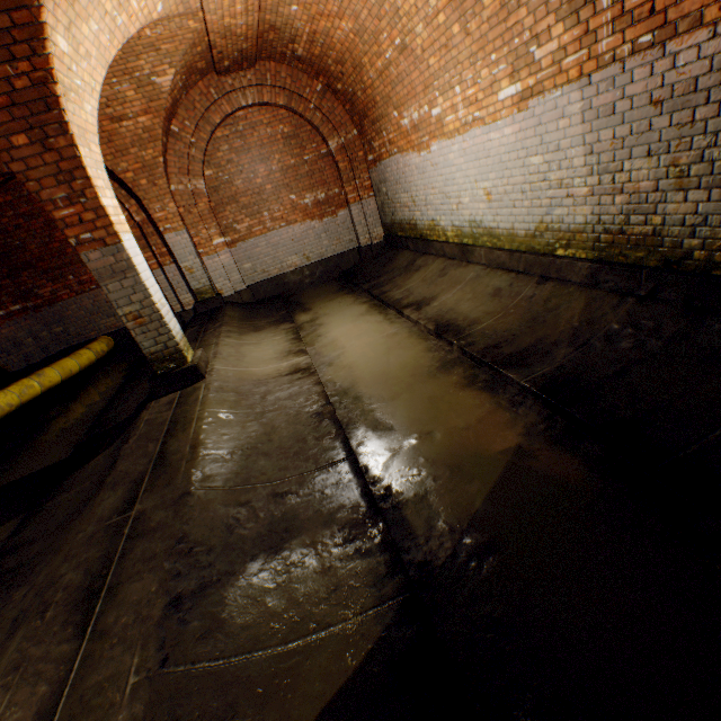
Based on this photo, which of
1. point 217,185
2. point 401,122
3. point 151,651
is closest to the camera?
point 151,651

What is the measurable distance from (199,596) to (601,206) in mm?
4555

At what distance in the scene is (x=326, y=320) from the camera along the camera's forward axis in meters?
6.93

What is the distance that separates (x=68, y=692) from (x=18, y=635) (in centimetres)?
84

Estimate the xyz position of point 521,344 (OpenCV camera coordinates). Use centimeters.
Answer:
(171, -17, 384)

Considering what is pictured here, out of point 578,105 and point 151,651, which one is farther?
point 578,105

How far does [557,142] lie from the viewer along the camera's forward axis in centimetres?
370

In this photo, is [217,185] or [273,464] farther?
[217,185]

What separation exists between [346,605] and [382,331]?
409cm

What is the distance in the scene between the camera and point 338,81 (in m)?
7.32

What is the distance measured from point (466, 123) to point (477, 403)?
389 cm

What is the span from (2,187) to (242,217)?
4.81 meters

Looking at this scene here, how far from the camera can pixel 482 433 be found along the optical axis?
3059 millimetres

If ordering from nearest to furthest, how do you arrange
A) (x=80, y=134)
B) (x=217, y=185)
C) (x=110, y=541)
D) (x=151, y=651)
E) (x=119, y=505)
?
(x=151, y=651) → (x=110, y=541) → (x=119, y=505) → (x=80, y=134) → (x=217, y=185)

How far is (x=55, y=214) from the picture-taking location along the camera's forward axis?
146 inches

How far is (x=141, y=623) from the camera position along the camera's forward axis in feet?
6.12

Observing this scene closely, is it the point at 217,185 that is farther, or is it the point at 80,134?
the point at 217,185

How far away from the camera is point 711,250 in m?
2.80

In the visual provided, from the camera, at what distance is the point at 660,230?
3092mm

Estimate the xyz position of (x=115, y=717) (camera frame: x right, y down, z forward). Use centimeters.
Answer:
(-103, 150, 152)

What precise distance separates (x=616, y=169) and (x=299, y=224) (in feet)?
24.2

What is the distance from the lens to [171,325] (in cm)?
455

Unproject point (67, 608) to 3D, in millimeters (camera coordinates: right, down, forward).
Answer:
(-1696, 1436, 2084)
